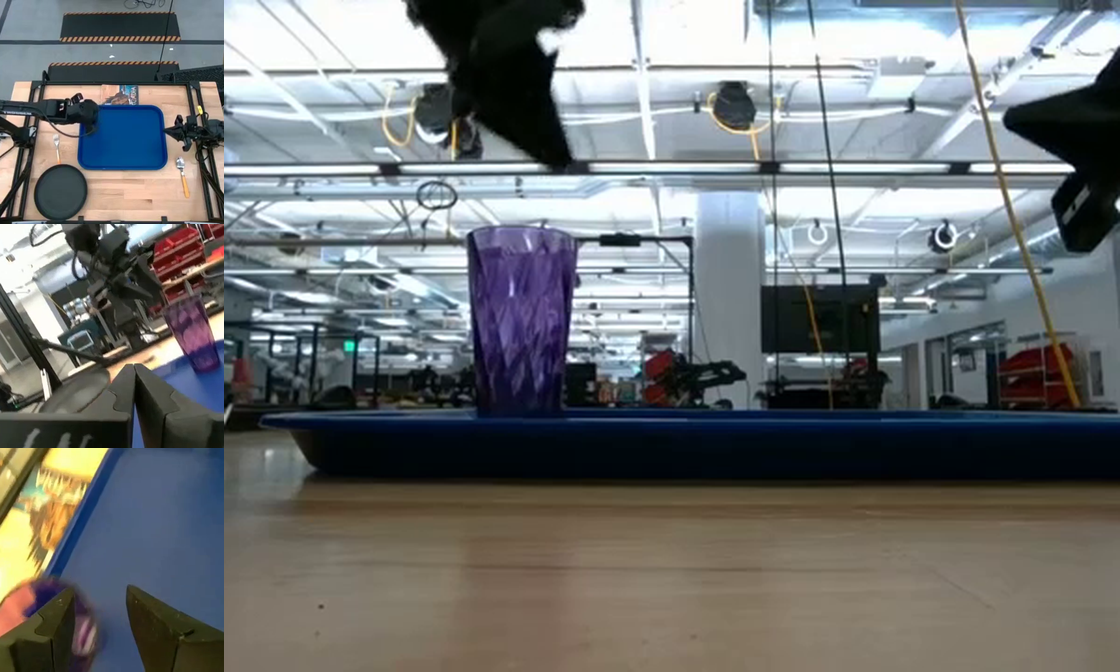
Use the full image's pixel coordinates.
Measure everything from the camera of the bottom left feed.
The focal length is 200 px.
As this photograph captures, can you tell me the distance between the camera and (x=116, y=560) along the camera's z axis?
33.2 cm

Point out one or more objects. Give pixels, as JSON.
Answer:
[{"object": "cup", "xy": [13, 611]}]

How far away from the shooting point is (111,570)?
32.6cm

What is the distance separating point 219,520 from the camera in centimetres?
34.2

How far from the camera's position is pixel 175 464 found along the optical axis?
15.37 inches

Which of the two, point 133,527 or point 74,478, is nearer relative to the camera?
point 133,527

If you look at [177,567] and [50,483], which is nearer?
[177,567]

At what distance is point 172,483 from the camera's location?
37.6cm

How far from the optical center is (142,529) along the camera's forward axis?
0.349 m

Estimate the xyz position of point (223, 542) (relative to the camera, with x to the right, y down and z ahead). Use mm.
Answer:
(164, -26, 328)

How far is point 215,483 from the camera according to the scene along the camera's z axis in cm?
36.8

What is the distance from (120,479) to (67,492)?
0.102 metres

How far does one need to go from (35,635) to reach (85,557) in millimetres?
286

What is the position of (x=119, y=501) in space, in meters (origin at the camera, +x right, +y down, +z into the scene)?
(0.012, -0.107, 0.374)

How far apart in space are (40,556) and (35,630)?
0.301 meters

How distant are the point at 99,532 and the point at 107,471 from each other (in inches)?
4.81

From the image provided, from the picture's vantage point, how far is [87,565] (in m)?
0.333

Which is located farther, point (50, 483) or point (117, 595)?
point (50, 483)
